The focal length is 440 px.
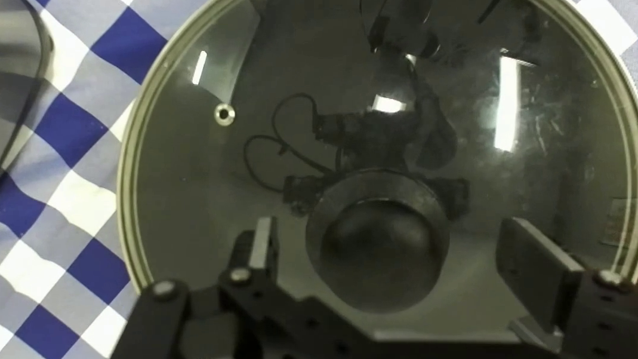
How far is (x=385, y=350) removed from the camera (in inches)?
3.38

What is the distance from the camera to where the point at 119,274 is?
33.9 centimetres

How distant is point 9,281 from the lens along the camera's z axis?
348 millimetres

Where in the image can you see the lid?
(185,168)

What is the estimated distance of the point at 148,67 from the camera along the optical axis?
0.302m

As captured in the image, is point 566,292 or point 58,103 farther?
point 58,103

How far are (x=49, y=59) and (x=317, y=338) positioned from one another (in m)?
0.311

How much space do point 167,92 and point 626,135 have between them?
203 millimetres

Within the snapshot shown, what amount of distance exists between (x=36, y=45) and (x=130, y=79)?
0.060 meters

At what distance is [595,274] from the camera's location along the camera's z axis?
4.80 inches

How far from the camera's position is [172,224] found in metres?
0.218

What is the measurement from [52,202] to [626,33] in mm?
415

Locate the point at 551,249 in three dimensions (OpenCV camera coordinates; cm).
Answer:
(7.1, 2.2, 13.6)

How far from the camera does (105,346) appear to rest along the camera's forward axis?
0.355m

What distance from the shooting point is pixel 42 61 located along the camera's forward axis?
29.4 cm

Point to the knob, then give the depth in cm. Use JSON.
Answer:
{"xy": [381, 252], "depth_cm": 16.9}

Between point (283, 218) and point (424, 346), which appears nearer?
point (424, 346)

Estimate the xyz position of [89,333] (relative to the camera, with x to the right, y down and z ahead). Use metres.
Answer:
(-0.190, 0.127, 0.354)

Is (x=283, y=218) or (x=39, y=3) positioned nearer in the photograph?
(x=283, y=218)
